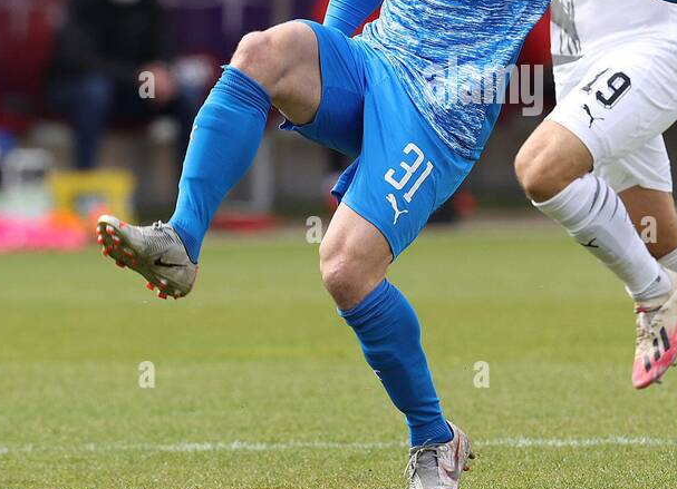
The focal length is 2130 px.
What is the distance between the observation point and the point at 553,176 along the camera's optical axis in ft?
20.8

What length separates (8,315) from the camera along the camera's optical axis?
37.7ft

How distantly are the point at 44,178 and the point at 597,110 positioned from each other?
11159 millimetres

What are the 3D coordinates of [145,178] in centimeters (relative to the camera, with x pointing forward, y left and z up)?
(1863, 167, 57)

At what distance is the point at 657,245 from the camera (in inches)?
273

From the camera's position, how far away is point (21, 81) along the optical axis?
18570 mm

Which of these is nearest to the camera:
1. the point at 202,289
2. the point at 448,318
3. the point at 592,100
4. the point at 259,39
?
the point at 259,39

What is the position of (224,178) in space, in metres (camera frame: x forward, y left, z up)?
(5.42, 0.29, 0.17)

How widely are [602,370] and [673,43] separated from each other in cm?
233

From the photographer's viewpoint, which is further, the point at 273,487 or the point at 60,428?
the point at 60,428

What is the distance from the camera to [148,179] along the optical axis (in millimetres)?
18648

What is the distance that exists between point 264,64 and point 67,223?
37.0ft

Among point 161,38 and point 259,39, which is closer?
point 259,39

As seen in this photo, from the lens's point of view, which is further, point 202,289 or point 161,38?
point 161,38

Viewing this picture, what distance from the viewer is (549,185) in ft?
20.8

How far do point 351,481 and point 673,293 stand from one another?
1456 mm

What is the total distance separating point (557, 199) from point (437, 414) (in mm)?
1095

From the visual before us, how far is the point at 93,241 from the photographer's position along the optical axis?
16606mm

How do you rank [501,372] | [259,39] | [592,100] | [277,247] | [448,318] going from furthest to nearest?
[277,247] → [448,318] → [501,372] → [592,100] → [259,39]

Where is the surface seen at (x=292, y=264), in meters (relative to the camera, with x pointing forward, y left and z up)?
(14.26, 0.30, -0.13)

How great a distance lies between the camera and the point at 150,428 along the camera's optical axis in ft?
24.2

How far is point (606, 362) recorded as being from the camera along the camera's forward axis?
29.7 feet

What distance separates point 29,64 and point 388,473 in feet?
41.9
